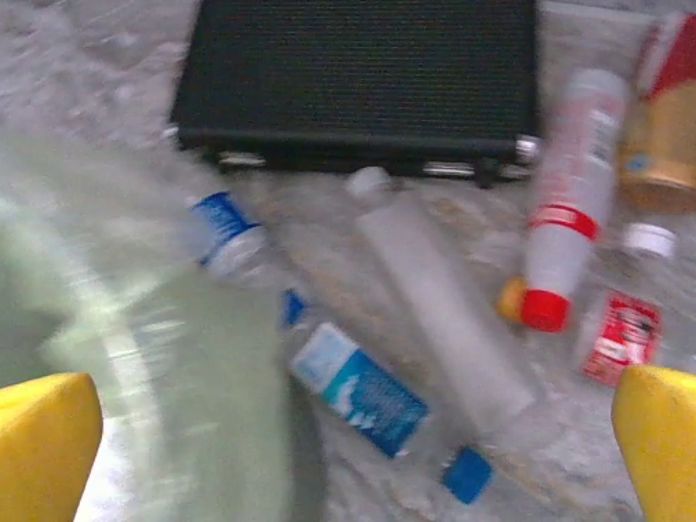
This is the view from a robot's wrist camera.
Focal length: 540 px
The sideways direction that takes the gripper toward the red cap @ (545,310) is right.
In image terms, the vertical direction the red cap @ (545,310) must move to reach the case @ (357,40) is up.
The horizontal direction the case @ (357,40) must move in the image to reach the red cap @ (545,310) is right.
